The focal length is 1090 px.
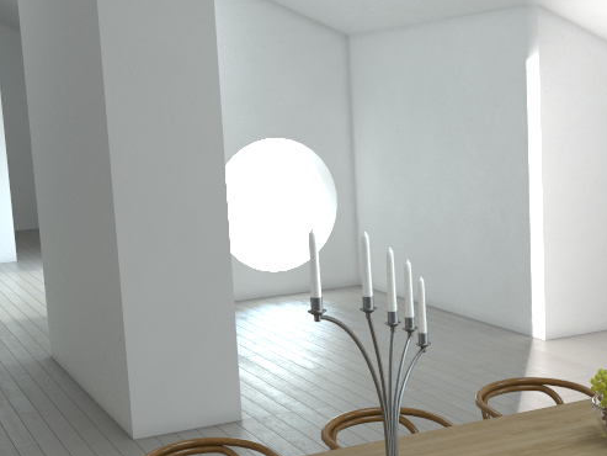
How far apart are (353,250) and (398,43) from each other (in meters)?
2.36

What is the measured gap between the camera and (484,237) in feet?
30.5

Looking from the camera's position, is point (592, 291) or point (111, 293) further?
point (592, 291)

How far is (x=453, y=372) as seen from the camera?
7.77 meters

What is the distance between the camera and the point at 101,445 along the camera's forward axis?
6563 mm

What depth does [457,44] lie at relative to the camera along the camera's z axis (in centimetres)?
941

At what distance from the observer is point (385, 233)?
10984mm

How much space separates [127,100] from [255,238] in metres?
9.73

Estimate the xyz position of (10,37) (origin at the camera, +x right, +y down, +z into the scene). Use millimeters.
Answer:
(-4944, -3207, 18785)

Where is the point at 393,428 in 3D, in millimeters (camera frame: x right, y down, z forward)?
(271, 603, 3262)

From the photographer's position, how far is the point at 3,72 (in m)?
18.8

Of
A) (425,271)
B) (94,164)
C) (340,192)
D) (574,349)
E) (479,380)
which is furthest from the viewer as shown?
(340,192)

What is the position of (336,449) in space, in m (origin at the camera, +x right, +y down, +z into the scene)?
(0.11, 0.76, 3.72)

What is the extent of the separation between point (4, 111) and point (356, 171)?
30.7 feet

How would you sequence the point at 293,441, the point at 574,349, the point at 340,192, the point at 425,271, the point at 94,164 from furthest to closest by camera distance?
the point at 340,192 > the point at 425,271 > the point at 574,349 > the point at 94,164 > the point at 293,441

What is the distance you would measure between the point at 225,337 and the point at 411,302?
358cm

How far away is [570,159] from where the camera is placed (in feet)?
28.0

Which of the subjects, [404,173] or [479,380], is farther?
[404,173]

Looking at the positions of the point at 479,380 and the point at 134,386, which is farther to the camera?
the point at 479,380

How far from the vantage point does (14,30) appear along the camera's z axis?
18795mm

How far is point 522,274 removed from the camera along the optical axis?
8813mm

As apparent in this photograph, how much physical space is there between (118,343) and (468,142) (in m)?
3.95

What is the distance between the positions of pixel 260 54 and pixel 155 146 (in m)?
4.65
